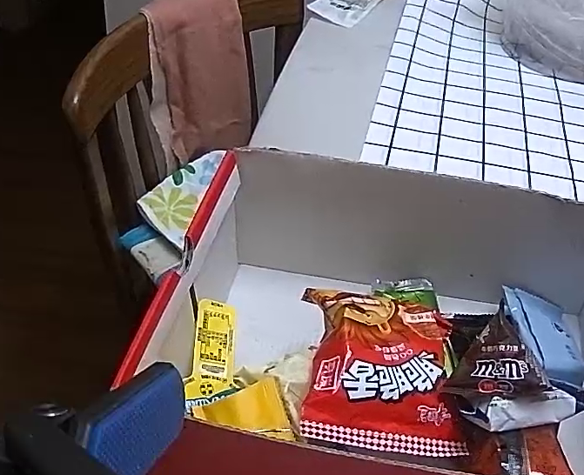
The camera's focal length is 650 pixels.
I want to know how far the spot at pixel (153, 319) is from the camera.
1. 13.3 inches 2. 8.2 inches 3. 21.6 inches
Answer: 1
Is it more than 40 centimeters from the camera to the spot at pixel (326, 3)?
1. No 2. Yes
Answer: 2
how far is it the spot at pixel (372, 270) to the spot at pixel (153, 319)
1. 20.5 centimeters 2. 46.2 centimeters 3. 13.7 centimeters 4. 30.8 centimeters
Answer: 1
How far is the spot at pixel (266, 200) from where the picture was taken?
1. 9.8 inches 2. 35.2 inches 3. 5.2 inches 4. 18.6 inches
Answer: 4
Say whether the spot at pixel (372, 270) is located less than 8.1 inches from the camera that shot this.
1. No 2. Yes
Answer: 1
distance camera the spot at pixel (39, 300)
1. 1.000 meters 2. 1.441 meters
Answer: 2
